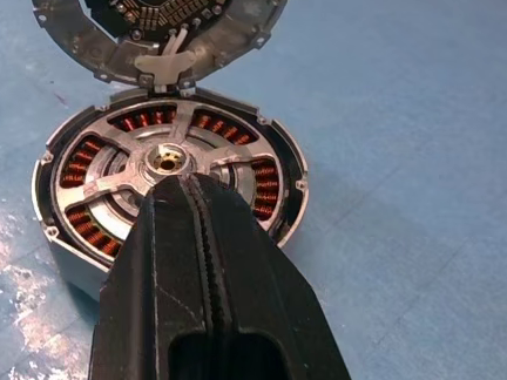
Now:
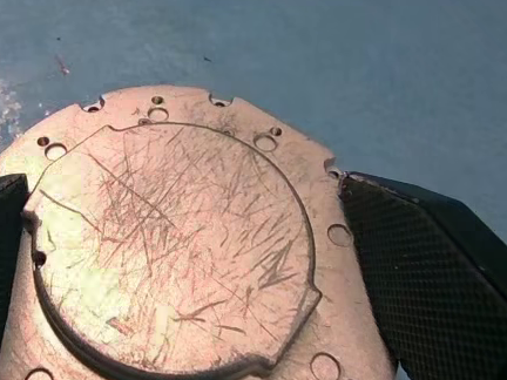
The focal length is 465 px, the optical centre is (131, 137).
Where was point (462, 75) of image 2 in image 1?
[334, 56]
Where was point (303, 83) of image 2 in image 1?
[231, 80]
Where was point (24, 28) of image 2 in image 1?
[21, 81]
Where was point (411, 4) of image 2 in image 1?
[291, 20]
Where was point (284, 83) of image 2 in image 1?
[218, 83]
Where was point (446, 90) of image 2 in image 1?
[325, 67]
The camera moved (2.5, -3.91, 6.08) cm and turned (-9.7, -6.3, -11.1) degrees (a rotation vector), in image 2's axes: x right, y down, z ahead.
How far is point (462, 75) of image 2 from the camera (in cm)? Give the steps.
Same point in image 1: (334, 56)
Lens distortion: too large to triangulate
Estimated depth ≈ 18.3 cm
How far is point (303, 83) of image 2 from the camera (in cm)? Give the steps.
Same point in image 1: (231, 80)
Lens distortion: small
With the camera's turn undone = (231, 80) rotated by (9.7, 6.3, 11.1) degrees = (308, 22)
Shift in y = 22 - 83 = -61 px
Pixels from centre = 22 - 137 = -115 px
Depth = (focal length * move down - pixels from centre * move ahead) / shift = (465 * (-3.91) - (-115) * 6.08) / (-61) = (-1818.15 - (-699.2)) / (-61) = -1118.95 / (-61) = 18.3 cm
